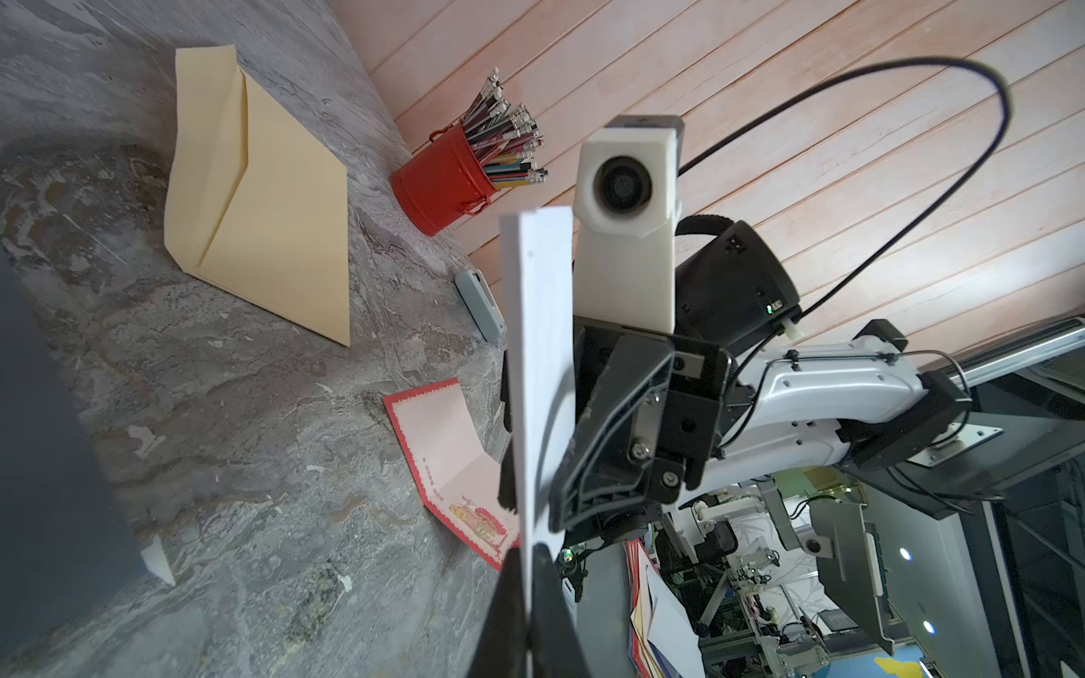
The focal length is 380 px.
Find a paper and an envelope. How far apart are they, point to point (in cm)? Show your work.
Paper: at (458, 474), depth ≈ 35.9 cm
Envelope: at (257, 182), depth ≈ 28.3 cm
Difference in the image plane ≈ 26.4 cm
Depth difference = 35.9 - 28.3 = 7.6 cm
Distance = √(difference in the image plane² + depth difference²) = √(26.4² + 7.6²) = 27.5 cm
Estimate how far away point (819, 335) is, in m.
0.682
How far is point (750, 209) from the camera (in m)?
0.632
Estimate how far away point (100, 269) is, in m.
0.176
